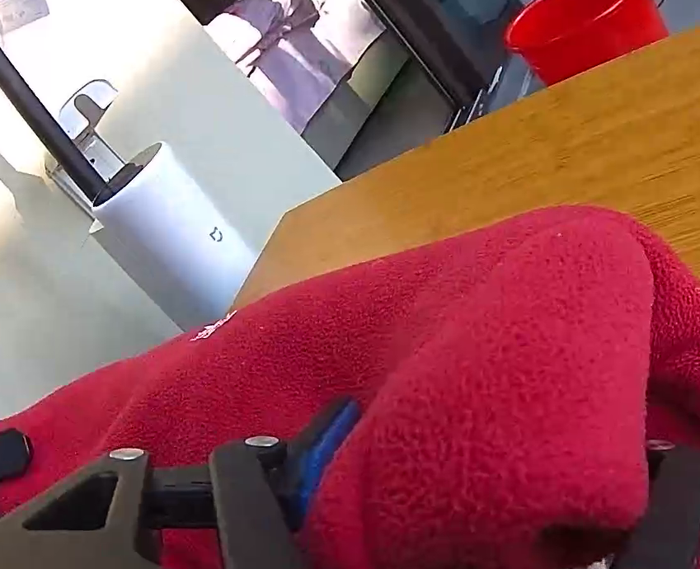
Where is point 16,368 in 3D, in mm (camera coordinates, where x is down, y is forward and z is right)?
(101, 671, -413)

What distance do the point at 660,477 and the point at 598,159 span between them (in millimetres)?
275

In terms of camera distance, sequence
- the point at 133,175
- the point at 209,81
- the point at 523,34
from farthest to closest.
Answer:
the point at 523,34, the point at 209,81, the point at 133,175

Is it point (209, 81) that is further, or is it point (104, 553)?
point (209, 81)

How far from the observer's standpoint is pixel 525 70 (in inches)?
69.97

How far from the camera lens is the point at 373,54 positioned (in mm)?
2344

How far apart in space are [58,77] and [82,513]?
85.2cm

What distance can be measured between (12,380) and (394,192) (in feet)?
1.704

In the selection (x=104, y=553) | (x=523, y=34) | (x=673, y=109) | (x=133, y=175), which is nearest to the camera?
(x=104, y=553)

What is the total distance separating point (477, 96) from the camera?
5.750 feet

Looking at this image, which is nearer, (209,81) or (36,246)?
(36,246)

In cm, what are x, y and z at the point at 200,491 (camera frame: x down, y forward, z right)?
(3.1, 8.9, -2.4)

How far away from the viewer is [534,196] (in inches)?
13.35

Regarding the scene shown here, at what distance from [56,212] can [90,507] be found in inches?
29.98

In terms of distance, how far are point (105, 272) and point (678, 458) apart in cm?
79.8

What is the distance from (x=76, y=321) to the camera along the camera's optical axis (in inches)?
29.06

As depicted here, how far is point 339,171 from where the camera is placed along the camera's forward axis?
2.176 metres

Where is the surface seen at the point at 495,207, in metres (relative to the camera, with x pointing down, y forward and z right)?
(-0.046, 0.362, 0.087)

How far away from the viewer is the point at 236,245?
651 millimetres

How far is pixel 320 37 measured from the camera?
211.6cm

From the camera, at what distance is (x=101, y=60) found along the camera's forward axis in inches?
32.51

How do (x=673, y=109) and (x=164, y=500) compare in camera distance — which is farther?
(x=673, y=109)

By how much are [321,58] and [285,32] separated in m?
0.179
